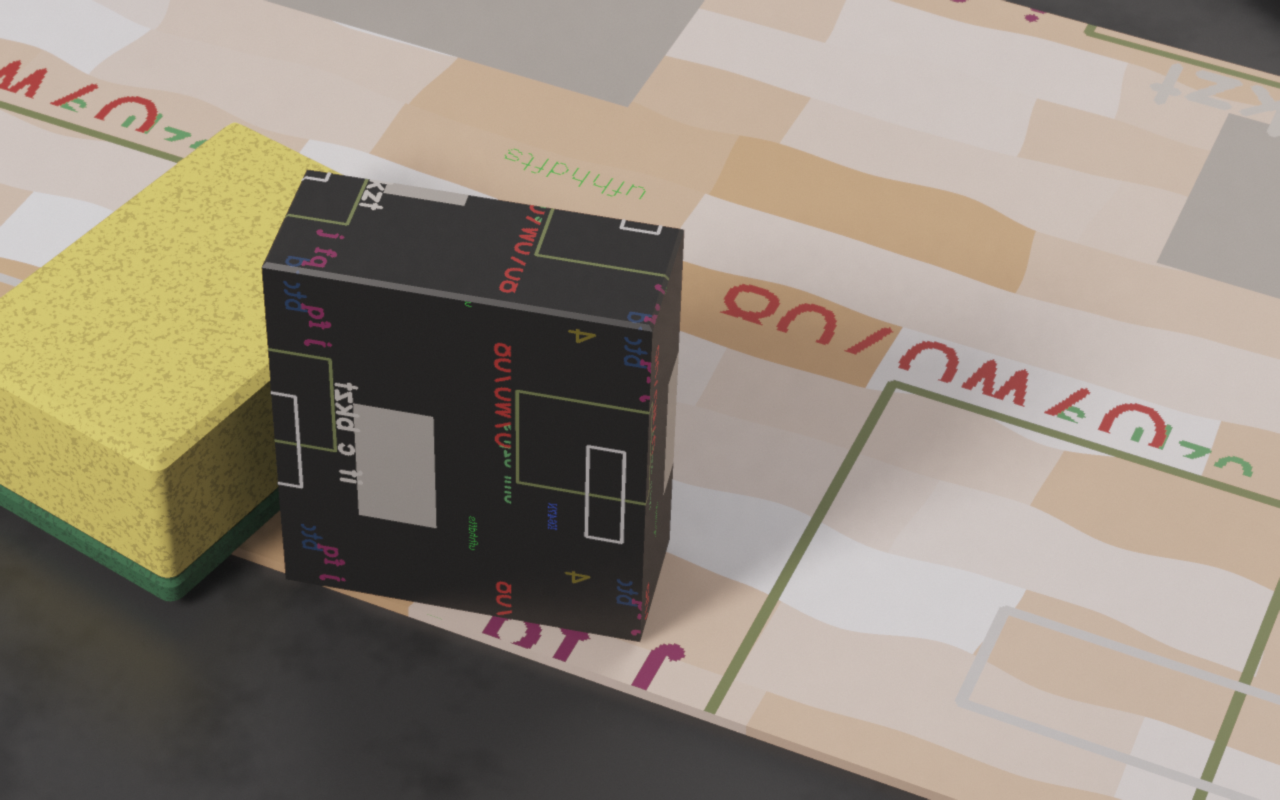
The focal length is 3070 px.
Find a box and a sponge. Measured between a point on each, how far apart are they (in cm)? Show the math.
Box: at (474, 401), depth ~ 57.5 cm
Sponge: at (152, 371), depth ~ 60.7 cm
Gap in the image plane ~ 6.6 cm
Depth gap = 60.7 - 57.5 = 3.2 cm
Distance = sqrt(gap in the image plane**2 + depth gap**2) = sqrt(6.6**2 + 3.2**2) = 7.3 cm
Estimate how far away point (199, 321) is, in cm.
61.8
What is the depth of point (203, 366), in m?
0.609
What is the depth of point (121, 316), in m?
0.619
